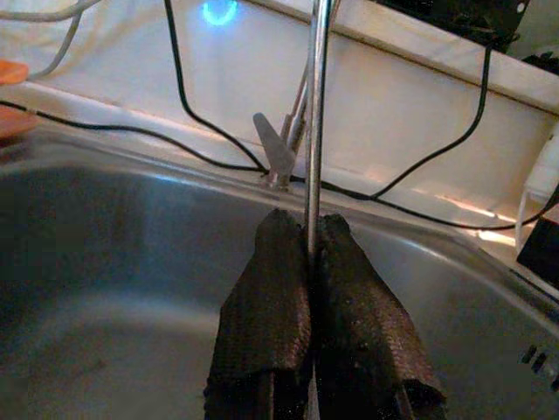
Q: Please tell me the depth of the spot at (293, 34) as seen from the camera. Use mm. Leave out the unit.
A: 424
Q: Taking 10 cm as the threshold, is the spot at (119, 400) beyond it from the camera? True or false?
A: true
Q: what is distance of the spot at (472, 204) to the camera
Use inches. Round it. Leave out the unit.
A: 21
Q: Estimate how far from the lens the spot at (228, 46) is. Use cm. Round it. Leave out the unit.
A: 42
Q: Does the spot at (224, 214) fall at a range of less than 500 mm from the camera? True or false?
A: true
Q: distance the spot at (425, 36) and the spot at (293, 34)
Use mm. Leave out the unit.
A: 159
